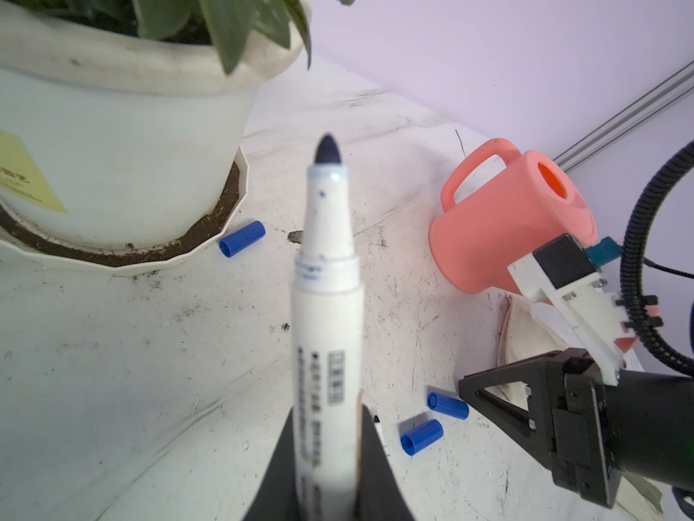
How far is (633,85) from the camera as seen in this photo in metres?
0.531

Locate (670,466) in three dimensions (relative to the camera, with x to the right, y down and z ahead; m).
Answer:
(0.171, 0.102, 0.167)

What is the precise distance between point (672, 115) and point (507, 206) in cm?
53.0

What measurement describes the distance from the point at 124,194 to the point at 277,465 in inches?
5.32

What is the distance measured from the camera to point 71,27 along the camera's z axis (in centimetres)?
6.5

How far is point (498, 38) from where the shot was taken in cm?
41.6

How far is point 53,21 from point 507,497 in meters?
0.366

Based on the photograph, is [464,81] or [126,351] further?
[464,81]

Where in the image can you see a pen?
(326, 311)

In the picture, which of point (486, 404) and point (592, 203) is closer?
point (486, 404)

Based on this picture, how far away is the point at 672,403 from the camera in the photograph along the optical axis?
17.2 cm

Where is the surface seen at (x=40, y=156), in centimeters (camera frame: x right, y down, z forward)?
(-11.6, -3.7, 10.3)

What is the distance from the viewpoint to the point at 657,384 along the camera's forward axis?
18.3 centimetres

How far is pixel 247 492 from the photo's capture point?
0.164 metres

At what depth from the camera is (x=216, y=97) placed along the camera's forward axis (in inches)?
4.10

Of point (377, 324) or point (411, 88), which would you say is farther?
point (411, 88)

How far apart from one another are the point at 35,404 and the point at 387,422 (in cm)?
21.0

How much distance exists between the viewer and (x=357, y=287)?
51 millimetres
